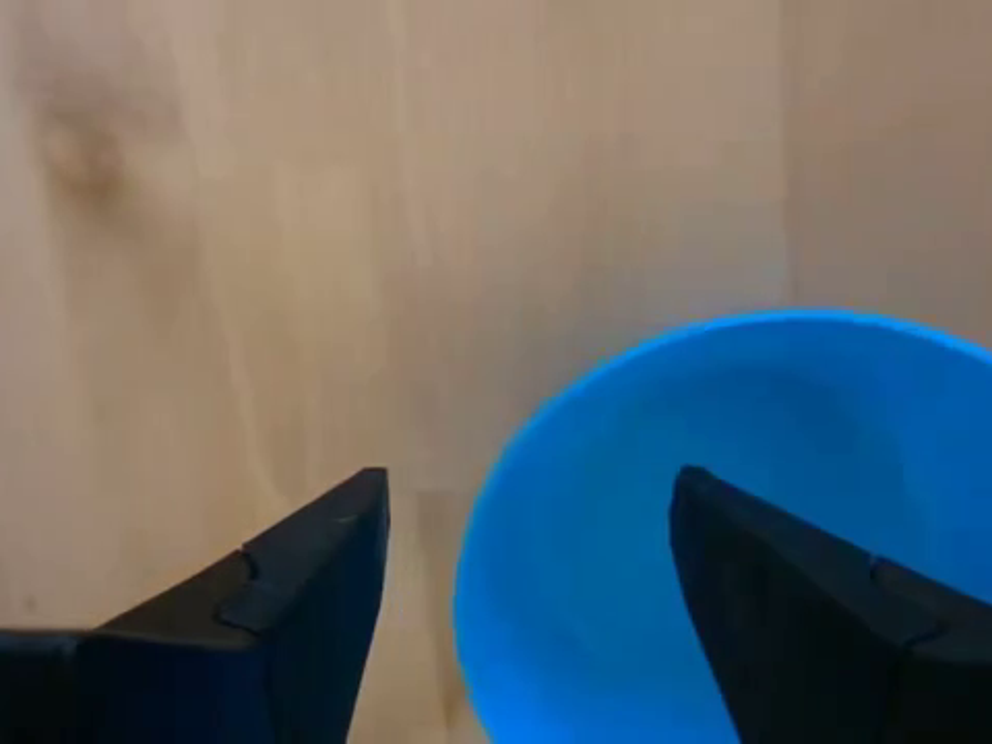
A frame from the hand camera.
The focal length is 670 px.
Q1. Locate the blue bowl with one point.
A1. (833, 445)

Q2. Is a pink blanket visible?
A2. No.

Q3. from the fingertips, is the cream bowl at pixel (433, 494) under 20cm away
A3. Can't see any cream bowl.

